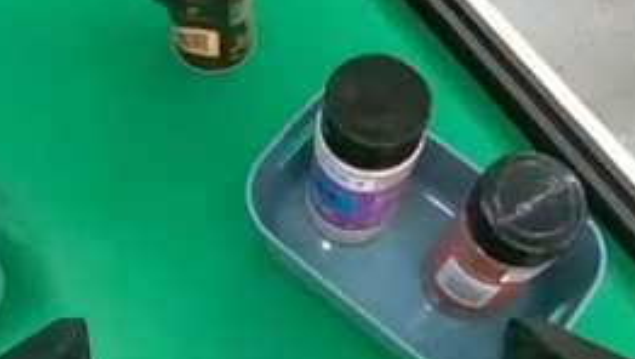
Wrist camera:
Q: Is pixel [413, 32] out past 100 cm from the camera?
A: No.
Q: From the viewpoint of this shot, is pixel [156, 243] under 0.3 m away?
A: No.
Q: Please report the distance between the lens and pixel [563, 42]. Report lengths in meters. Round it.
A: 1.52 m.
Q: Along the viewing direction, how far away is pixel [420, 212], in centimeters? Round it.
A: 43 cm.
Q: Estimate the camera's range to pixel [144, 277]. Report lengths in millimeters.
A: 409 mm.
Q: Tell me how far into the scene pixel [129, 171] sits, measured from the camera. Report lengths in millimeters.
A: 432 mm.
